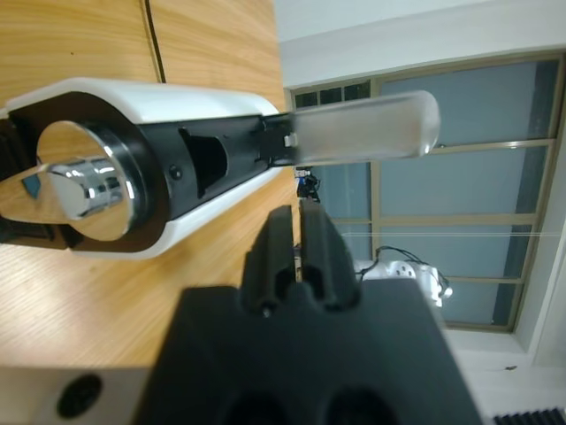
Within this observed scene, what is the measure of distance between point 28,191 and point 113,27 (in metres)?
0.323

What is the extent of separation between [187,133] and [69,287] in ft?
0.814

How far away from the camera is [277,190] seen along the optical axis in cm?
87.7

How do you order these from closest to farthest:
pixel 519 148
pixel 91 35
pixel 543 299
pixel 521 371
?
pixel 91 35
pixel 519 148
pixel 543 299
pixel 521 371

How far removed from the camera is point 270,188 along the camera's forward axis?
816 millimetres

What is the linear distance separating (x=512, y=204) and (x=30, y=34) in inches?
99.77

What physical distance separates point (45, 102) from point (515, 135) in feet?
7.827

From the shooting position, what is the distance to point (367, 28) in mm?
1706

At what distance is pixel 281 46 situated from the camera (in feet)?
6.245

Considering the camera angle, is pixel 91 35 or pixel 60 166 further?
pixel 91 35

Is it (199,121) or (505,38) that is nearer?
(199,121)

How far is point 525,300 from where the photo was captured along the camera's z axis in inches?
84.04

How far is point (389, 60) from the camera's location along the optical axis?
173.5 cm

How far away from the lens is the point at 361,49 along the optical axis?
5.778ft

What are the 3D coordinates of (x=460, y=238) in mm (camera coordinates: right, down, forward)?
(1391, 73, 2126)

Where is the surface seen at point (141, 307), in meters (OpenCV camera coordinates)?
(-0.209, 0.111, 0.372)

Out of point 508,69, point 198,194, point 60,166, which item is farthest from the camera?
point 508,69

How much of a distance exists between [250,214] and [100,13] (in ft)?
1.520

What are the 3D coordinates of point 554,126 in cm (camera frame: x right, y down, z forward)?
(173.4, -67.5, 165.8)

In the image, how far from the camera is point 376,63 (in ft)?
5.788

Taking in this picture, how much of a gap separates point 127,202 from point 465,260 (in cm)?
259.0

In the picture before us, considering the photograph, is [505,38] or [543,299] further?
[543,299]

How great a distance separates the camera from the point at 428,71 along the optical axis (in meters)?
1.759
